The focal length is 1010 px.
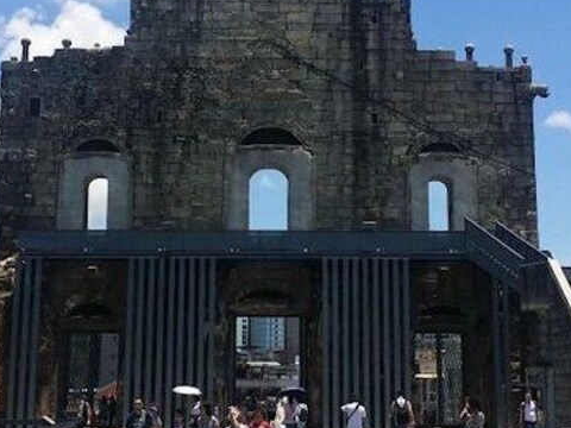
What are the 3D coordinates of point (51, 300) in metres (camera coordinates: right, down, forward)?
(-7.32, 2.70, 31.79)

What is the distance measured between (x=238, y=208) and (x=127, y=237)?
4.66m

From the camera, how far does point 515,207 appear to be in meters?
34.1

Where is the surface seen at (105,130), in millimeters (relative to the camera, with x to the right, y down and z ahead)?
(-6189, -2885, 34644)

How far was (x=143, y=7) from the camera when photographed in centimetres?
3537

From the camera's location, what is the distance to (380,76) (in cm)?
3488

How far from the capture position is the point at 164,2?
3535 centimetres

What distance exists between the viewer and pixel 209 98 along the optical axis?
34657 millimetres

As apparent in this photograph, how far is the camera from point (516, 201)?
34083 millimetres

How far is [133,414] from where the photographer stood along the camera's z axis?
16.6m

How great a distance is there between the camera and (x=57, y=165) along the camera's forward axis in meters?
34.5

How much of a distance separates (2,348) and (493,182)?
16.8 metres

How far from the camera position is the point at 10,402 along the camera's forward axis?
29412 mm

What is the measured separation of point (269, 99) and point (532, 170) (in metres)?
9.36

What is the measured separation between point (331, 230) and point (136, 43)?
9.95 metres

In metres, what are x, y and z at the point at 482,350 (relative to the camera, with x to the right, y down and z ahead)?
(6.07, 4.20, 31.03)

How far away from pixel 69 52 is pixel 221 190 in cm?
742

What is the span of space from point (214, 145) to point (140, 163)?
2.59 meters
